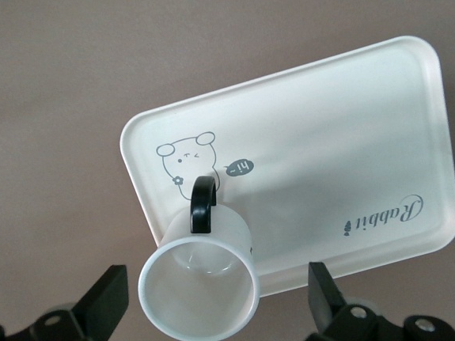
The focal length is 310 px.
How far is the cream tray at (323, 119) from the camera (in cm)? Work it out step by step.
Real span ≈ 31.2 cm
Edge pixels: (148, 223), (450, 134)
Span in the image = √((450 - 148)² + (223 - 134)²) = 315 px
Depth = focal length · real span / span in the image = 310 · 31.2 / 315 = 30.7 cm
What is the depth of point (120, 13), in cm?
27.5
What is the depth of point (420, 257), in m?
0.330
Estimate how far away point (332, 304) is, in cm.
11.4
